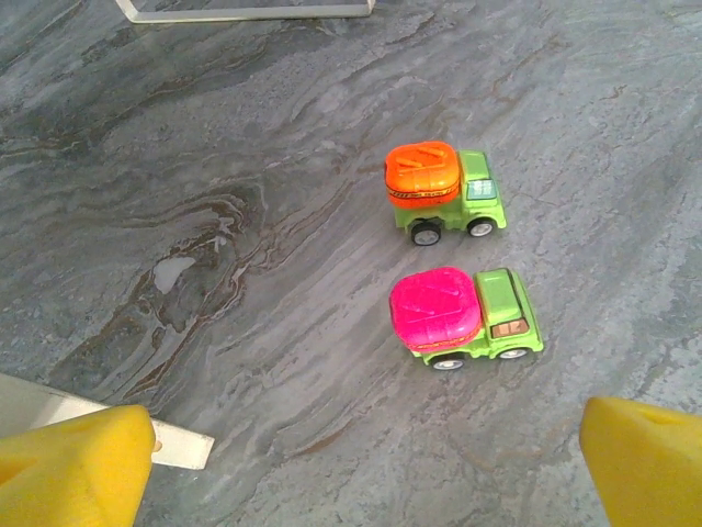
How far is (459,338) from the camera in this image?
0.14 meters

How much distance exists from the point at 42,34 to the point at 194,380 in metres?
0.37

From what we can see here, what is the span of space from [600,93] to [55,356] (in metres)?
0.29

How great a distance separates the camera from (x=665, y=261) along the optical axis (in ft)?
0.55

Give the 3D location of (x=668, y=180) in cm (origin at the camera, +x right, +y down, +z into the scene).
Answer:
(13.5, -3.6, 18.4)

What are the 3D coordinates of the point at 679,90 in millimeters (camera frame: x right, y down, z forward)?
(157, -84, 207)

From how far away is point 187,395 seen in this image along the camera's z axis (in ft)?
0.58

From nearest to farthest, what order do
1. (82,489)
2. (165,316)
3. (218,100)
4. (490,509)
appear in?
(82,489) < (490,509) < (165,316) < (218,100)

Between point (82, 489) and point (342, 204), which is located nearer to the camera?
point (82, 489)

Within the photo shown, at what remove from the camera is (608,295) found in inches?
6.47

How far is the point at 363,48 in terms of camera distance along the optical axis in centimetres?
27.1

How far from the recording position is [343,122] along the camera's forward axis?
24.0 centimetres

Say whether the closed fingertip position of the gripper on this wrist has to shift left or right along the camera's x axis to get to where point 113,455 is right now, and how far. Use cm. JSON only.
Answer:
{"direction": "left", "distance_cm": 4.7}

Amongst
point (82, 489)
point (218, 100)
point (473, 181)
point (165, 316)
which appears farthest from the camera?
point (218, 100)

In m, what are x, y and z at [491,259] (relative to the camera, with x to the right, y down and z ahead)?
(0.057, -0.002, 0.181)

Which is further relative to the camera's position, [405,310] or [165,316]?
[165,316]

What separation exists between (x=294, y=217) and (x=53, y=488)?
15.9cm

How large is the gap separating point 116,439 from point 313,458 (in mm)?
89

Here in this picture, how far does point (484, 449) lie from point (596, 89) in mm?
186

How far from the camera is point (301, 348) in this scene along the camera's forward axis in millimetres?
178

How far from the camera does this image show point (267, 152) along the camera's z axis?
9.45 inches

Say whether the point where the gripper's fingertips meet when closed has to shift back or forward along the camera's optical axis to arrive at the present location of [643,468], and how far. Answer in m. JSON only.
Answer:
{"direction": "back", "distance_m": 0.018}

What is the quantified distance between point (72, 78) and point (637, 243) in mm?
382

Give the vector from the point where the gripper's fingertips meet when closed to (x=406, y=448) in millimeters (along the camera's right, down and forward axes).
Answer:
(16, 30, 58)

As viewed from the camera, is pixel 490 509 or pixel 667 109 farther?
pixel 667 109

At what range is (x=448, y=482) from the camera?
0.471 feet

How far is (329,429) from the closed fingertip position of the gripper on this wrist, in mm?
72
